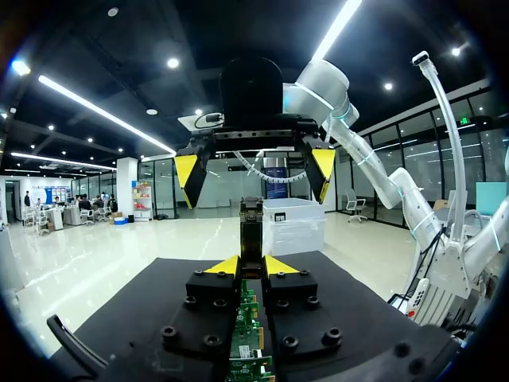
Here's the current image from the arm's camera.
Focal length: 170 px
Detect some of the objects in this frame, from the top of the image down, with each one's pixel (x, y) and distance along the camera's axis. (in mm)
- white office chair: [355, 204]; 4113 mm
- white plastic box: [291, 225]; 2296 mm

